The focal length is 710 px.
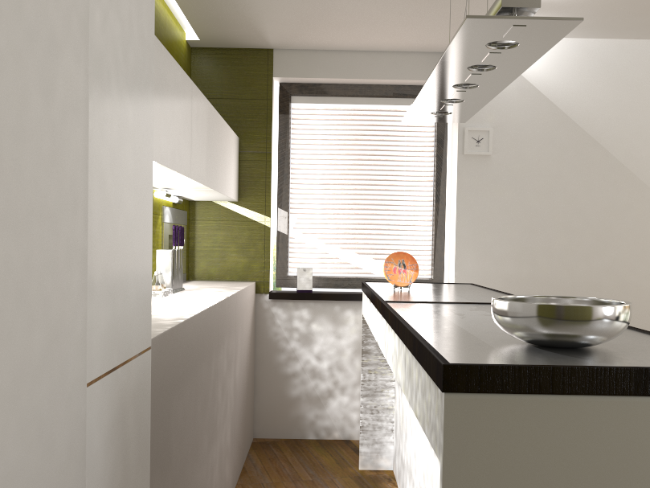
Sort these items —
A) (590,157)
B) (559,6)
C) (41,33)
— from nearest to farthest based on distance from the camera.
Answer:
(41,33) < (559,6) < (590,157)

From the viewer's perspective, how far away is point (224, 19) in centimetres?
426

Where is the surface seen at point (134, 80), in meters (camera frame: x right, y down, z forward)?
(-0.46, -0.39, 1.74)

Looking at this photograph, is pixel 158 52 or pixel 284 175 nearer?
pixel 158 52

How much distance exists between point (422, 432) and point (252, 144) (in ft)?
8.34

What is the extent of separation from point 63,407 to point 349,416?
12.4ft

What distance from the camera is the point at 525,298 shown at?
5.86ft

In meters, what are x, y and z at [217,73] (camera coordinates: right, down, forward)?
(-0.73, -1.16, 4.89)

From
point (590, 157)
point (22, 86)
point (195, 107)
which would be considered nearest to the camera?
point (22, 86)

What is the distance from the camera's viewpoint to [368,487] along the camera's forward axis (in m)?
3.93

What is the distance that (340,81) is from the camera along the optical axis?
16.3ft

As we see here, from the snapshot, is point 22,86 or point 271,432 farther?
point 271,432

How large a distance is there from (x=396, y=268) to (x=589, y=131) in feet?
6.69

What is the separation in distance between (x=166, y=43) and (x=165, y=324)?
2.37m

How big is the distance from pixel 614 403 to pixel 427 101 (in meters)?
2.04

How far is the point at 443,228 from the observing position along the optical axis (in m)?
5.05

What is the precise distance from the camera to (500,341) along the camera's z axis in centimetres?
169

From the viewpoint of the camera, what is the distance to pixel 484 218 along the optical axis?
15.7 ft

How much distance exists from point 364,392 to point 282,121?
1999 millimetres

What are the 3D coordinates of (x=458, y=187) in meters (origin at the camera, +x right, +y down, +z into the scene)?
(0.89, -0.38, 4.78)

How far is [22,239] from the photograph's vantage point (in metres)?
1.10

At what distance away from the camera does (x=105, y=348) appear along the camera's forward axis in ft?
5.01

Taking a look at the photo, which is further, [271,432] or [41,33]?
[271,432]
